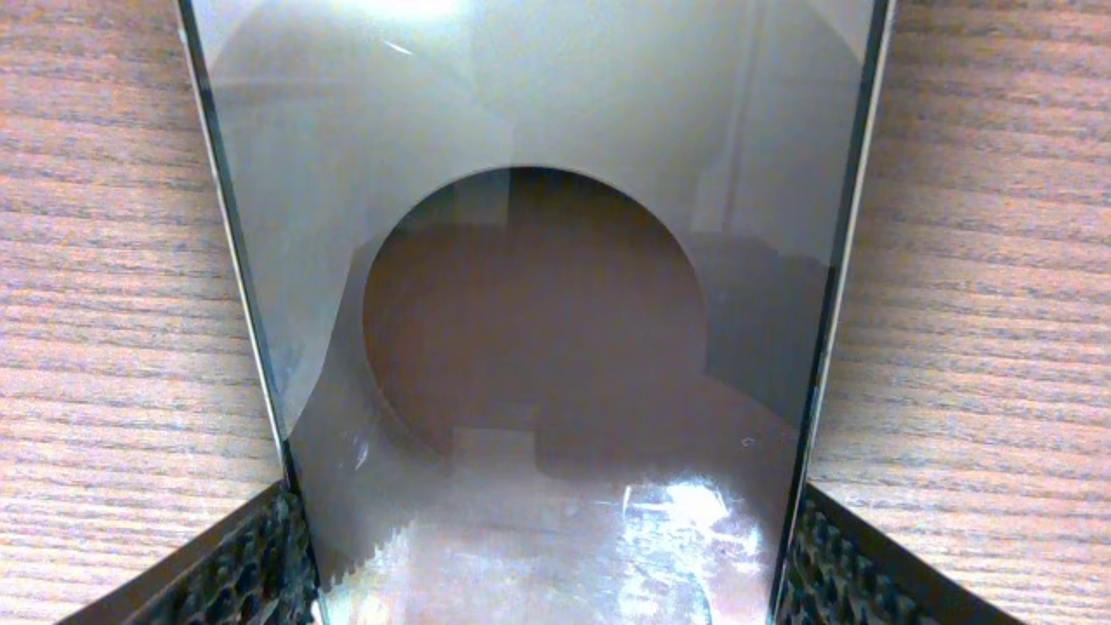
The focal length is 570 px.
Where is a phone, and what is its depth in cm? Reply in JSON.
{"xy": [539, 181], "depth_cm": 7.1}
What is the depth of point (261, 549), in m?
0.072
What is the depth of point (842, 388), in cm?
8.6
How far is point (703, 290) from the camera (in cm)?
7.6
